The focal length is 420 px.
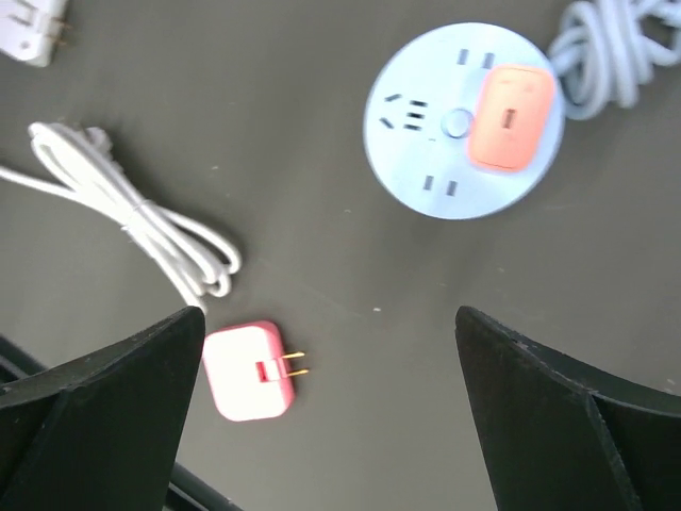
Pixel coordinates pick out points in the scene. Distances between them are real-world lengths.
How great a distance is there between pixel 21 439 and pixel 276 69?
25.8 cm

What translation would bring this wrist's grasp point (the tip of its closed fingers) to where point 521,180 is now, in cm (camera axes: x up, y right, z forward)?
(6.0, 9.6, 6.2)

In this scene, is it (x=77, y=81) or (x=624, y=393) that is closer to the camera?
(x=624, y=393)

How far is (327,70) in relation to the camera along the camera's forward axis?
10.32 inches

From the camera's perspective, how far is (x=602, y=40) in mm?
183

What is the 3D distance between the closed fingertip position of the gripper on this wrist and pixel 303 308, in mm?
138

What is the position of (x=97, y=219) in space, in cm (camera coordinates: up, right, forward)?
(3.1, -19.0, 32.4)

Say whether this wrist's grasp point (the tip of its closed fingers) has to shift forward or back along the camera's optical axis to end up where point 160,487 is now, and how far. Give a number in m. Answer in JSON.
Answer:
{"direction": "back", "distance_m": 0.038}

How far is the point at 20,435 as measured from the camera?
62mm

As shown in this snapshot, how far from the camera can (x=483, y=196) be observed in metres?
0.218

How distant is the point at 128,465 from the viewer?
0.094m

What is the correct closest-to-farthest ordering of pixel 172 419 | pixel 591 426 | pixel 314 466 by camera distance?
pixel 591 426 → pixel 172 419 → pixel 314 466

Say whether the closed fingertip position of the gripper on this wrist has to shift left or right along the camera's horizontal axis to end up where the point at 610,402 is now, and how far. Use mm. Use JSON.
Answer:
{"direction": "right", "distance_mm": 49}

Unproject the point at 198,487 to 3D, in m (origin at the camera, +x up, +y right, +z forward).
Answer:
(-0.183, -0.114, 0.331)

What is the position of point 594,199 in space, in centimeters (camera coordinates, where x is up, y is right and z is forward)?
(3.3, 14.1, 23.0)

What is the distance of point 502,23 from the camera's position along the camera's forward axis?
232 mm

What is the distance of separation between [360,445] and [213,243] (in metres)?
0.174

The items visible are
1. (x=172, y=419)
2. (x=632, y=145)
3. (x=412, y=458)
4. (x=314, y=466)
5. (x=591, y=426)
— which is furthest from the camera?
(x=314, y=466)

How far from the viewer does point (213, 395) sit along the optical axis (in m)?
0.313

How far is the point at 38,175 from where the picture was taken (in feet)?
1.100

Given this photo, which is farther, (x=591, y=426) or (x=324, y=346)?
(x=324, y=346)

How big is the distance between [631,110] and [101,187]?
1.060ft

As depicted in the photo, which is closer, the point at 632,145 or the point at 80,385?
the point at 80,385

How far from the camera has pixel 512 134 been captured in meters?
0.172

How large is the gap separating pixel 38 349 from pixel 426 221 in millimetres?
345

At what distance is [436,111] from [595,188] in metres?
0.099

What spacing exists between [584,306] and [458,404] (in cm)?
9.6
